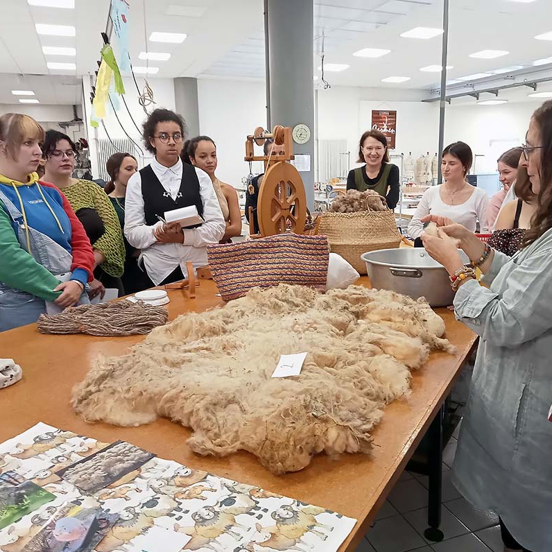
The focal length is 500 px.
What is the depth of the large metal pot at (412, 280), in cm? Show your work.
Endpoints: (361, 257), (451, 287)
Physical span ≈ 34.1 cm
Span in the image = √((451 - 361)² + (287 - 257)²) = 95 px
Distance from the camera = focal length · physical span / span in the image = 500 · 34.1 / 95 = 179.5 cm
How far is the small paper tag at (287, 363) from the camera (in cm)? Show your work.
Endpoints: (272, 377), (306, 353)
Physical span ≈ 9.8 cm
Span in the image = √((306 - 272)² + (377 - 353)²) = 42 px
Distance from the camera = focal length · physical span / span in the image = 500 · 9.8 / 42 = 116.7 cm
